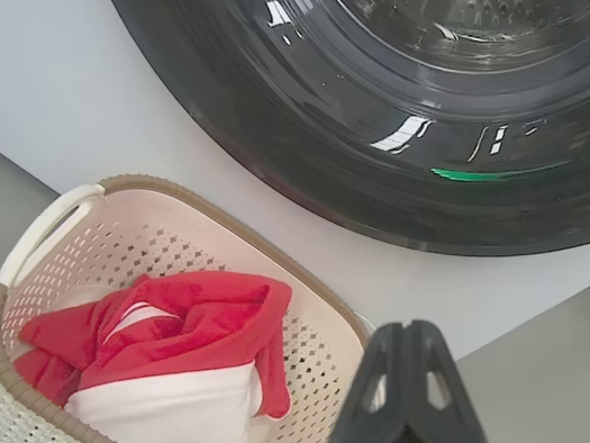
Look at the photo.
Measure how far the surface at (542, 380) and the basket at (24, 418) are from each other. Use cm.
96.4 cm.

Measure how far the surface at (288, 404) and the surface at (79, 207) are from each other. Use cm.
26.1 cm.

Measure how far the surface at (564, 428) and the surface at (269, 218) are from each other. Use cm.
84.6 cm.

